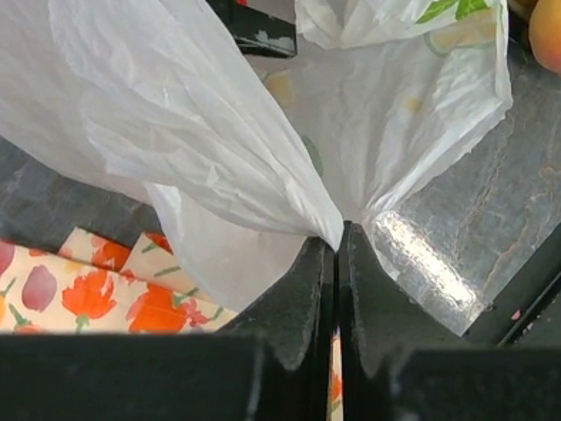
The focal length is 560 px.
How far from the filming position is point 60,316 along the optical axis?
0.379 metres

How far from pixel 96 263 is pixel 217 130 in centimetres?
26.6

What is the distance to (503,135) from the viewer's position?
0.449m

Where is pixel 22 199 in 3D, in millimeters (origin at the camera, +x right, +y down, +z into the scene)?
(-178, -8, 409)

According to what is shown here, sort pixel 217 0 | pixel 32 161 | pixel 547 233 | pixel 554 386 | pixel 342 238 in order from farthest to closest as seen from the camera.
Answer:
pixel 547 233 > pixel 32 161 > pixel 217 0 > pixel 342 238 > pixel 554 386

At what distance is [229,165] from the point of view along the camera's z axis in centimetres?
15.7

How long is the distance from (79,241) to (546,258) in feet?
1.181

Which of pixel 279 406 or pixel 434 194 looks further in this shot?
pixel 434 194

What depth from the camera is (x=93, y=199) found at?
41.3cm

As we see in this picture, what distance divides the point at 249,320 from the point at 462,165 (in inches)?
15.40

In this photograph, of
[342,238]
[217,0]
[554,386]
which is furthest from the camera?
[217,0]

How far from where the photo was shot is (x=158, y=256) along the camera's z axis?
0.385 meters

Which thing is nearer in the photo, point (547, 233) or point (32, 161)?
point (32, 161)

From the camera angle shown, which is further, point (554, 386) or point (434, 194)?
point (434, 194)

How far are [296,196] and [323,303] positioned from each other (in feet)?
0.173

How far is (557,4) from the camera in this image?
0.376 m

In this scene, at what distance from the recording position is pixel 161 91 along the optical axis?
0.169m

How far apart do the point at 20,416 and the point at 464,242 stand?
1.424 feet

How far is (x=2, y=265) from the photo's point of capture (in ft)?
1.227

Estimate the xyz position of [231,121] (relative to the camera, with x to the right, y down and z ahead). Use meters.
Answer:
(-0.013, -0.025, 0.156)

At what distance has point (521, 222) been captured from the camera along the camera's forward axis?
0.443m

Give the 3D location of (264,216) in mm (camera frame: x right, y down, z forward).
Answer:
(-4, 2, 155)

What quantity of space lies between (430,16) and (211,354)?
1.067 ft
